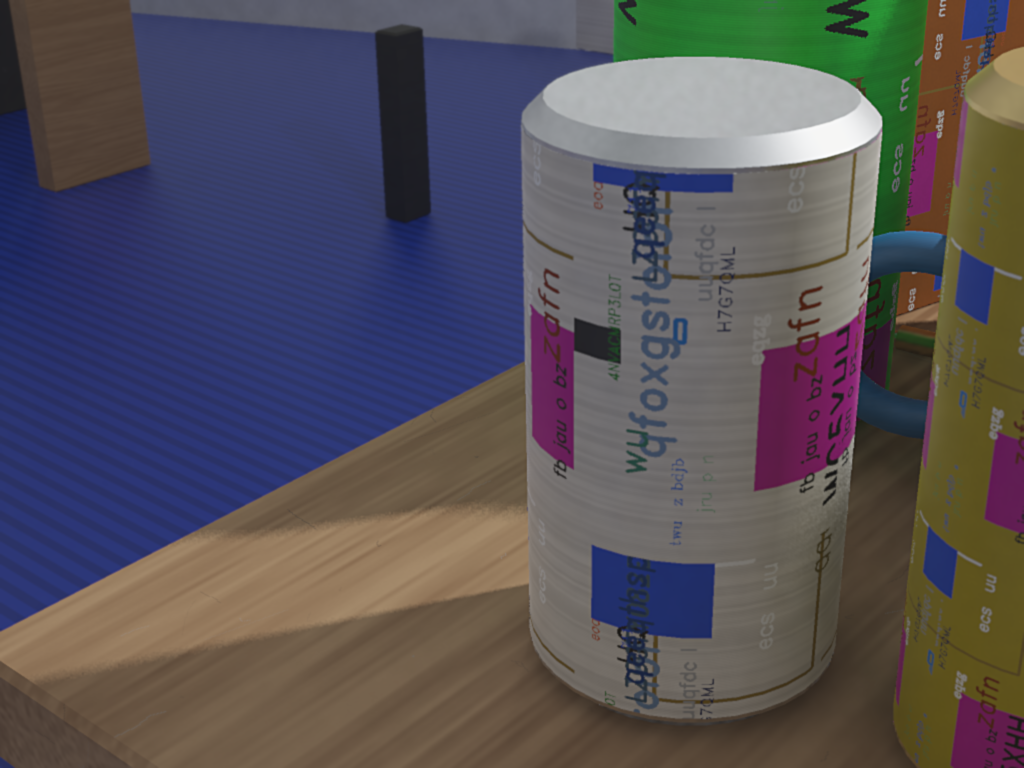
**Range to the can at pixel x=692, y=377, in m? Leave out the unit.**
0.26

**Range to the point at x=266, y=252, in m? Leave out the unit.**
2.46

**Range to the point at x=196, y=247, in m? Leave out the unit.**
2.49

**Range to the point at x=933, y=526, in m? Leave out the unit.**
0.26

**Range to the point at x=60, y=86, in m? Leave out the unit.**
2.72

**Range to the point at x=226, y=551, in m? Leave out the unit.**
0.36

